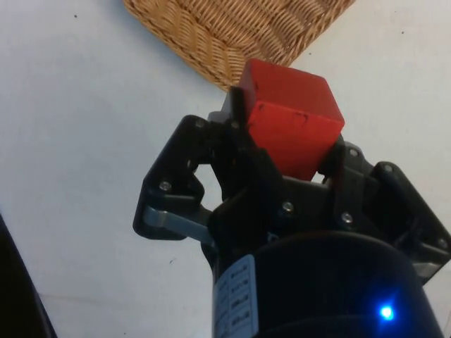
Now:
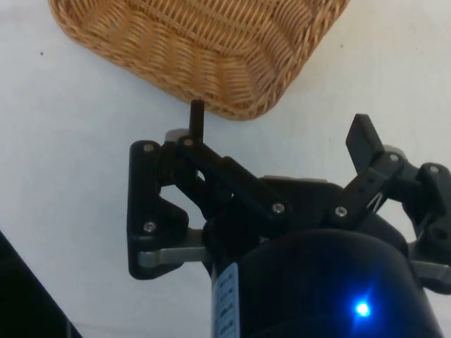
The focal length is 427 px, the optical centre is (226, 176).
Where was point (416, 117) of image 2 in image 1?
[349, 114]
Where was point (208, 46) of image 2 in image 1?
[219, 36]
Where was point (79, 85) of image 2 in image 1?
[100, 48]
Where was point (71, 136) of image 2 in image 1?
[79, 90]
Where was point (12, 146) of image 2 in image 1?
[20, 91]
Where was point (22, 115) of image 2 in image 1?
[39, 65]
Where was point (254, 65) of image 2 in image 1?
[250, 56]
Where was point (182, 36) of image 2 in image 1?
[201, 24]
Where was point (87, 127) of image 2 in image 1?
[97, 84]
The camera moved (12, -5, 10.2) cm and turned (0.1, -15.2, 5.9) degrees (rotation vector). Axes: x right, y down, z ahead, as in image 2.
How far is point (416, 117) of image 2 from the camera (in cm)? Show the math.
In image 1: (349, 114)
Lens distortion: small
Without the rotation = (349, 114) rotated by (-0.1, 15.2, -5.9) degrees = (477, 87)
Disparity in x = 477 - 416 = 61 px
Pixels from centre = 477 - 226 = 251 px
Depth = (focal length * move right - pixels from centre * move ahead) / disparity = (427 * 12 - 251 * 10.2) / 61 = (5124 - 2560.2) / 61 = 2563.8 / 61 = 42.0 cm
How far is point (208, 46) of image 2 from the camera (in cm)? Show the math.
In image 1: (219, 36)
Lens distortion: small
Without the rotation = (219, 36) rotated by (-0.1, 15.2, -5.9) degrees = (319, 29)
Disparity in x = 319 - 208 = 111 px
Pixels from centre = 319 - 226 = 93 px
Depth = (focal length * move right - pixels from centre * move ahead) / disparity = (427 * 12 - 93 * 10.2) / 111 = (5124 - 948.6) / 111 = 4175.4 / 111 = 37.6 cm
